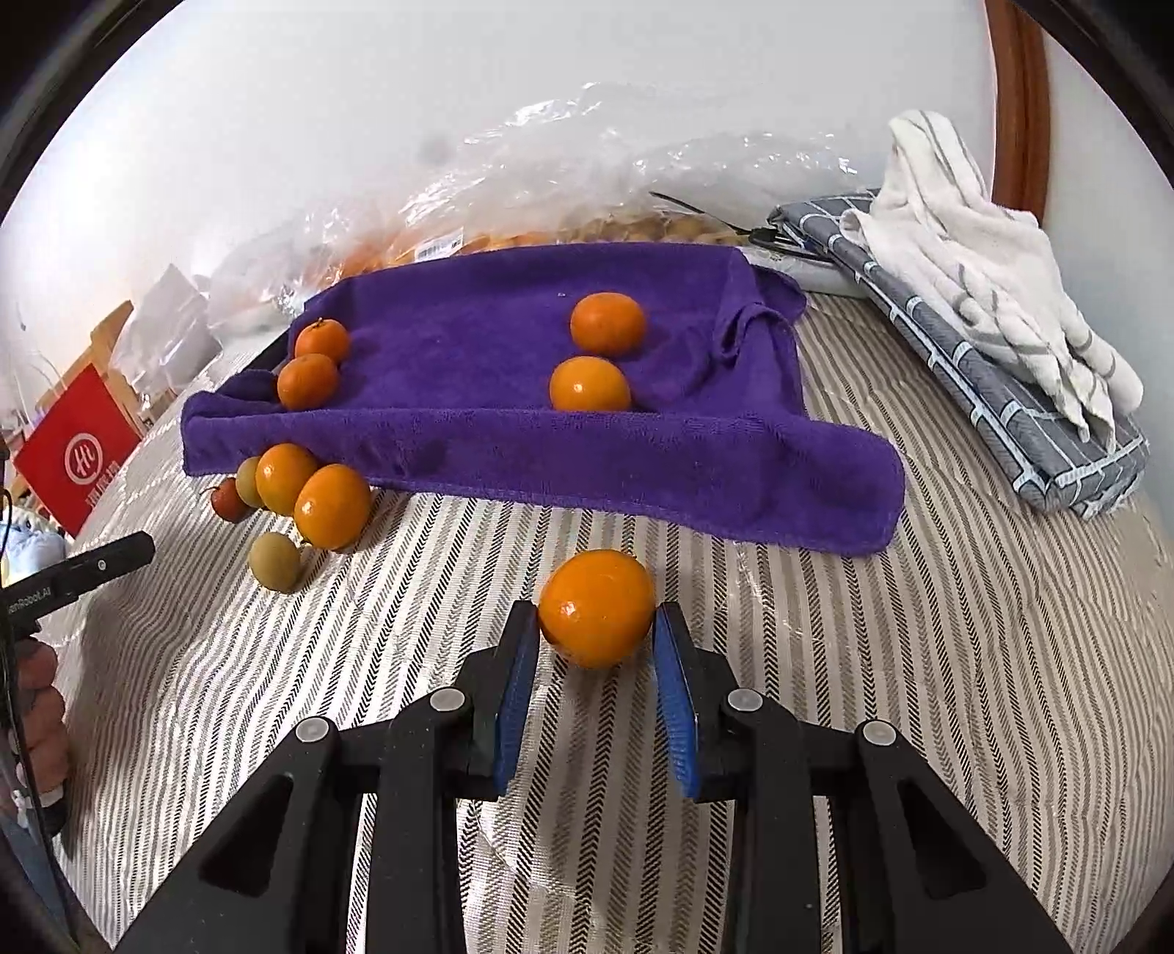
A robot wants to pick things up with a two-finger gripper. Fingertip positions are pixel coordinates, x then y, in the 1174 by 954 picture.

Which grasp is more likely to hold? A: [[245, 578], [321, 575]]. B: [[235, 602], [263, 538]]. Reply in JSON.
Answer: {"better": "A", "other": "misses"}

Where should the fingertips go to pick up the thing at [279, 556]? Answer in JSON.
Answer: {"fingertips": [[251, 577], [313, 575]]}

